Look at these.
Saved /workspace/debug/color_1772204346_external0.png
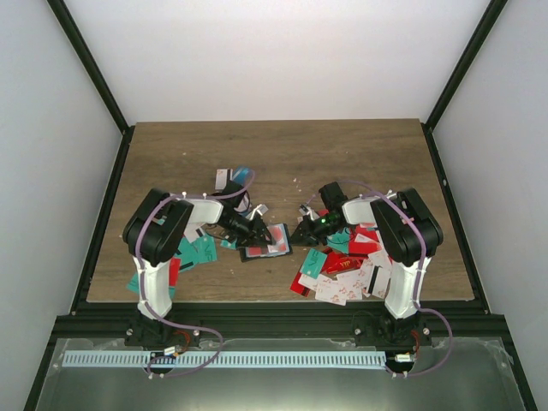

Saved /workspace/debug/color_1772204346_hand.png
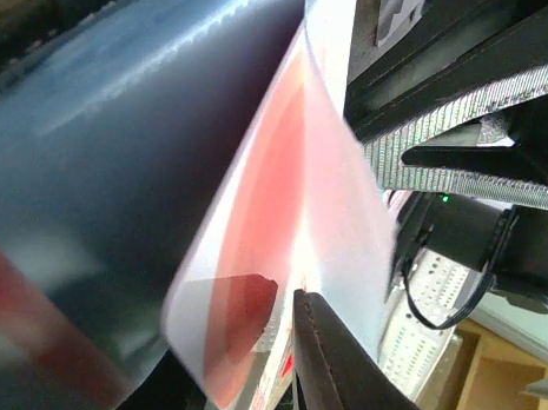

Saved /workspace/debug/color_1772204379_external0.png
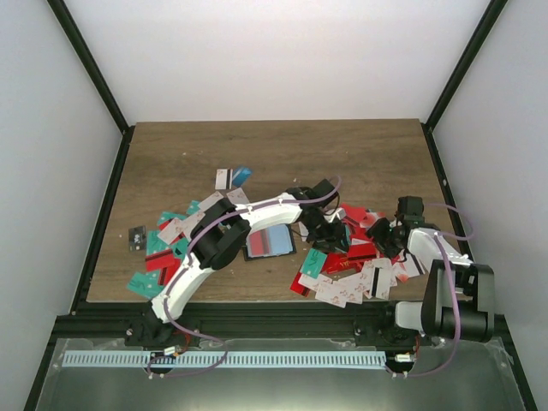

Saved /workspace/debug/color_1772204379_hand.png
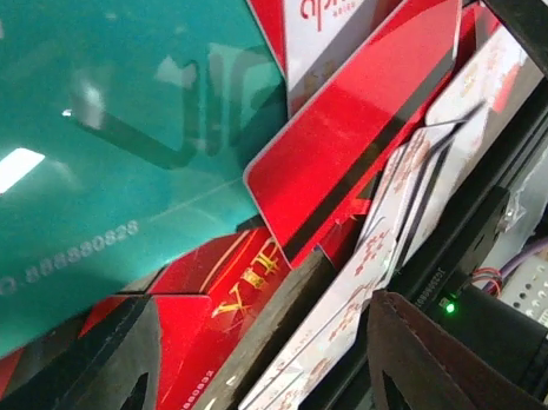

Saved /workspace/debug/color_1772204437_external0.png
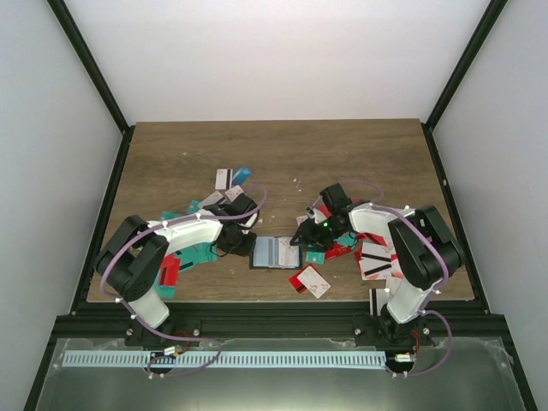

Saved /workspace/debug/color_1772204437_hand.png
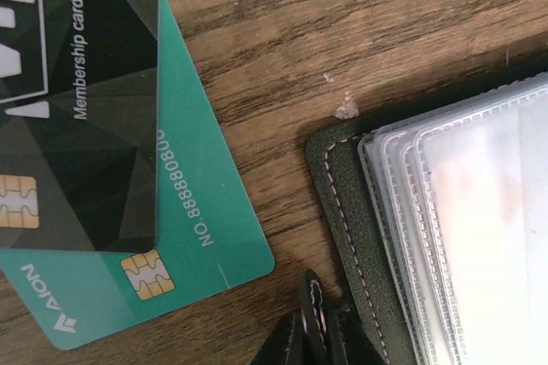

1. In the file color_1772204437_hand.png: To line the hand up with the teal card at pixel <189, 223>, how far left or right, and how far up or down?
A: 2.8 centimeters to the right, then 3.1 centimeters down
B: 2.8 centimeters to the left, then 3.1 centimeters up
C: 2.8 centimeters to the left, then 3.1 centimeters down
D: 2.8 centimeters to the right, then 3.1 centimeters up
B
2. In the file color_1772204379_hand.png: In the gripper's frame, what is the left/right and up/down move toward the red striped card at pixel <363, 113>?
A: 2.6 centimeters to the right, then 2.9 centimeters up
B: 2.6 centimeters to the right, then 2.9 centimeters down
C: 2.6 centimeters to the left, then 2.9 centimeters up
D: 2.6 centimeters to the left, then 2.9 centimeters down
A
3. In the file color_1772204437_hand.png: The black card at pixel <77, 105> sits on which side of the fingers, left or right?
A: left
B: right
A
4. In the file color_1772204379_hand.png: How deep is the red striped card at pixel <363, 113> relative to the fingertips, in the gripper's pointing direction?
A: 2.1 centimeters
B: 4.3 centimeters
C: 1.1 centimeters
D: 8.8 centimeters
B
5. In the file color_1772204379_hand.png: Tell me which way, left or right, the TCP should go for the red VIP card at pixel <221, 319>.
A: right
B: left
B
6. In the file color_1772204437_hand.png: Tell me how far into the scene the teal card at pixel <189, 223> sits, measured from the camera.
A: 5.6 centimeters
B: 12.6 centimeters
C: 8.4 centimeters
C
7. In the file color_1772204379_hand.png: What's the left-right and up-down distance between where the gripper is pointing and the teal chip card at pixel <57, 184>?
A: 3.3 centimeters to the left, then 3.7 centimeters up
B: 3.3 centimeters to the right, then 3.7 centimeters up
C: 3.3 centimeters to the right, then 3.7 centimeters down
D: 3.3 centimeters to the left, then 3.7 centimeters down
A
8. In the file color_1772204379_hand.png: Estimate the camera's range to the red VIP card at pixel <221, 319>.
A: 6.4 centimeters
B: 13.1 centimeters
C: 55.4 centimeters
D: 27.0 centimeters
B
